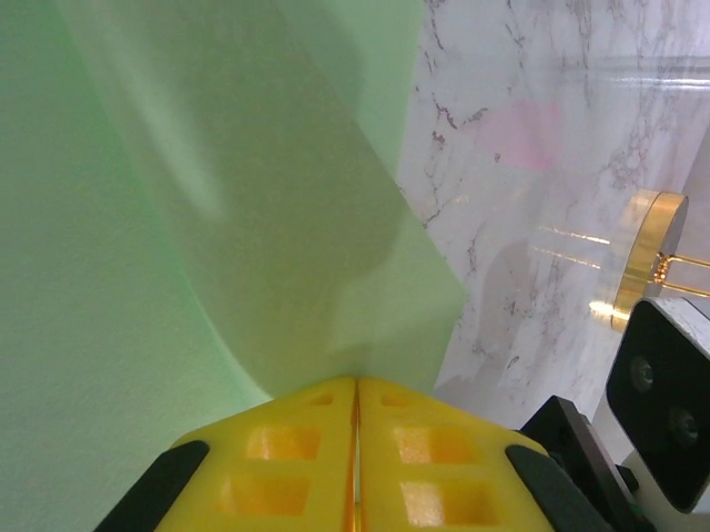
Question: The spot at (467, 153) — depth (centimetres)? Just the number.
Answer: 13.6

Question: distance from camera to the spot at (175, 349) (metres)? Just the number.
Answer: 0.081

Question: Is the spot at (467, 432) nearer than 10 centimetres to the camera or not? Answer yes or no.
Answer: Yes

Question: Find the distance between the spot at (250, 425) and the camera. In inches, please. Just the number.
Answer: 2.7

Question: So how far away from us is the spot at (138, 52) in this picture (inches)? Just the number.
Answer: 2.4

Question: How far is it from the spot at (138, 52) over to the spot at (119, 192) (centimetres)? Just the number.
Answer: 2.0

